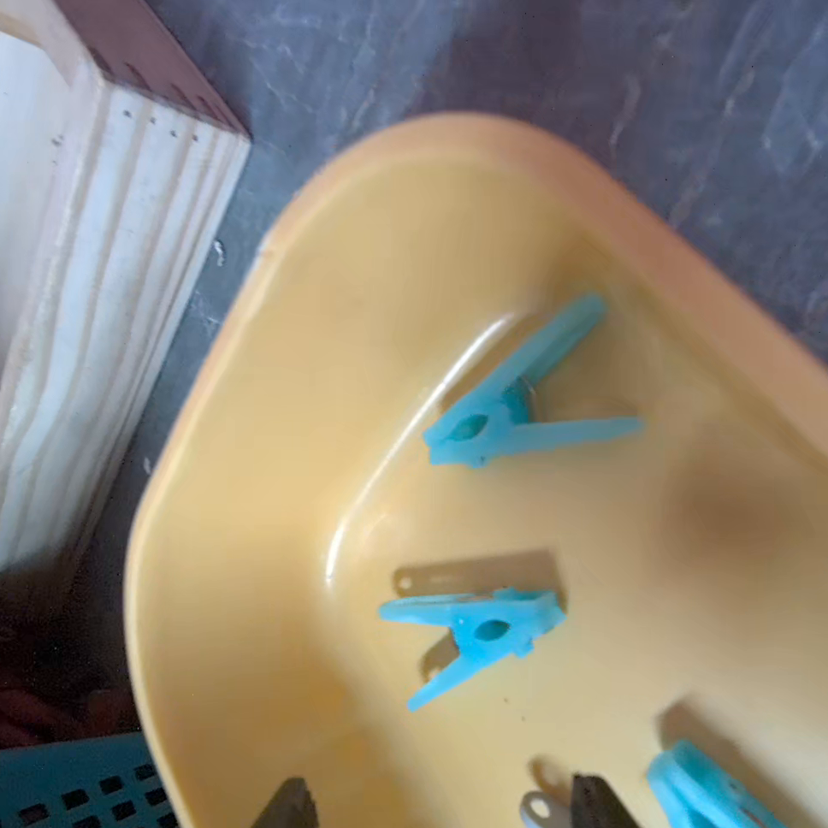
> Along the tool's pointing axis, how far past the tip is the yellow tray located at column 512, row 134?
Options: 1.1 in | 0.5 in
1.1 in
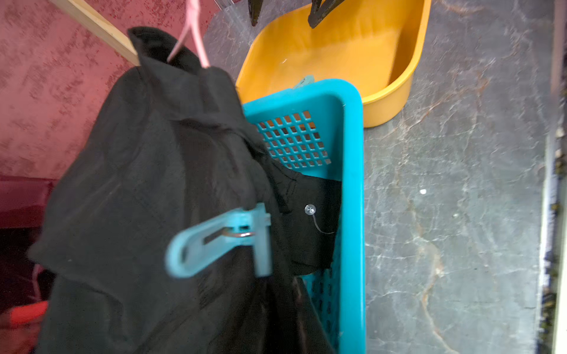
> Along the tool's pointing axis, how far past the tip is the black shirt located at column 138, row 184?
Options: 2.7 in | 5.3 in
2.7 in
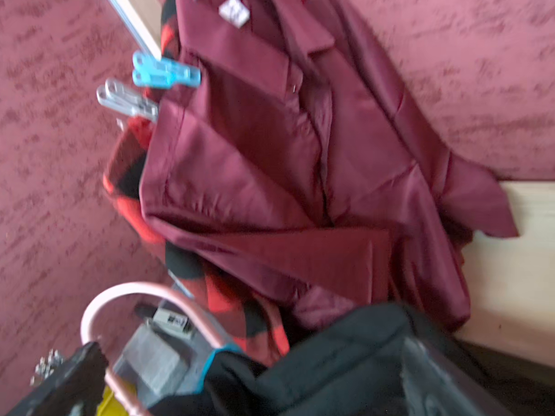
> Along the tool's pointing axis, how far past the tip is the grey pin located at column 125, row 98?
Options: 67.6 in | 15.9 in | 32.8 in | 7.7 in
7.7 in
